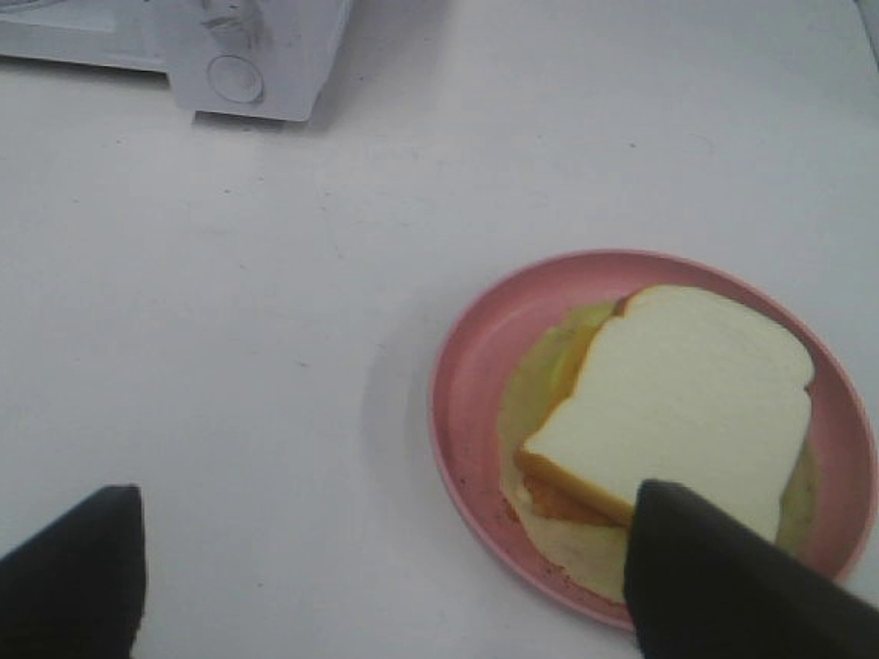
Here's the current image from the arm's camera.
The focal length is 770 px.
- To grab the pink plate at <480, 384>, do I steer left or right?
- Right.
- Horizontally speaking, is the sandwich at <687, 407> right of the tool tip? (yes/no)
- Yes.
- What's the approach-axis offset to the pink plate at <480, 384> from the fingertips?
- 27.0 centimetres.
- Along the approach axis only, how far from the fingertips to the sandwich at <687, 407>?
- 21.3 centimetres.
